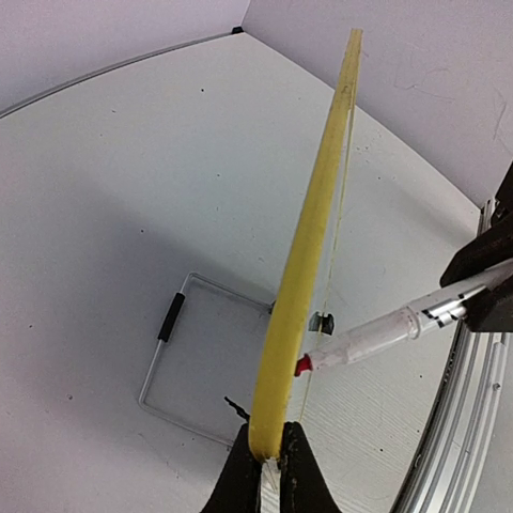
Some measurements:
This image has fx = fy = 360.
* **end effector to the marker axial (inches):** 0.4
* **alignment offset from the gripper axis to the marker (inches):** right by 1.6; up by 1.3
